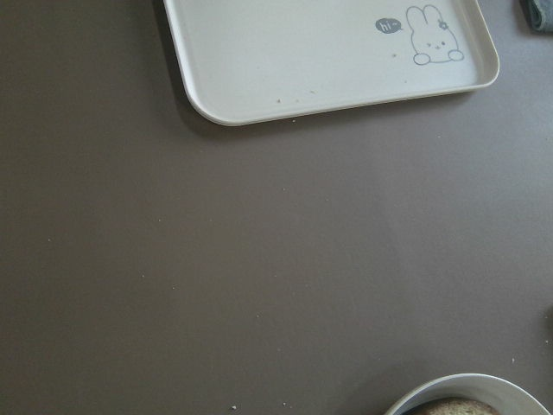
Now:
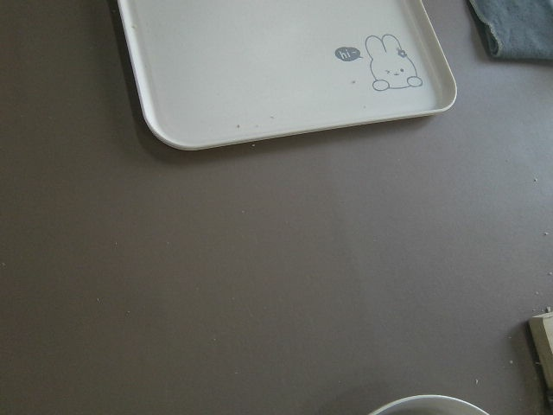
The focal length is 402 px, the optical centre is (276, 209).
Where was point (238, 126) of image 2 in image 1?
[278, 101]
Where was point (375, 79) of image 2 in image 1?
[416, 52]
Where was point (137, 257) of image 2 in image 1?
[182, 234]
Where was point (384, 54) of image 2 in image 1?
[425, 26]
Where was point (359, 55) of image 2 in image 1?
[400, 27]
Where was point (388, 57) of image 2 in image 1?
[429, 29]
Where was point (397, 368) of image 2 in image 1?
[437, 347]
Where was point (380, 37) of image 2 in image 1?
[421, 8]
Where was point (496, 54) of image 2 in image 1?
[538, 27]
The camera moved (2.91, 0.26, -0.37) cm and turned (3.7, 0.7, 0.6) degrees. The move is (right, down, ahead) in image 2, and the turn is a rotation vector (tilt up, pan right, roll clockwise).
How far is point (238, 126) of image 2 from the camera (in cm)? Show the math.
Match in image 1: (278, 101)
Lens distortion: small
Corrected for the turn = (278, 101) rotated by (-3.7, -0.7, -0.6) degrees = (272, 128)
Shift in x = 272 - 238 = 34 px
Pixels from centre = 272 - 276 = -4 px
Depth = (focal length · move right - pixels from centre · move ahead) / shift = (402 · 2.91 - (-4) · (-0.37)) / 34 = (1169.82 - 1.48) / 34 = 1168.34 / 34 = 34.4 cm
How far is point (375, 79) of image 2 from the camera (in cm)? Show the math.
Match in image 1: (416, 52)
Lens distortion: small
Corrected for the turn = (416, 52) rotated by (-3.7, -0.7, -0.6) degrees = (406, 80)
Shift in x = 406 - 375 = 31 px
Pixels from centre = 406 - 276 = 130 px
Depth = (focal length · move right - pixels from centre · move ahead) / shift = (402 · 2.91 - 130 · (-0.37)) / 31 = (1169.82 - (-48.1)) / 31 = 1217.92 / 31 = 39.3 cm
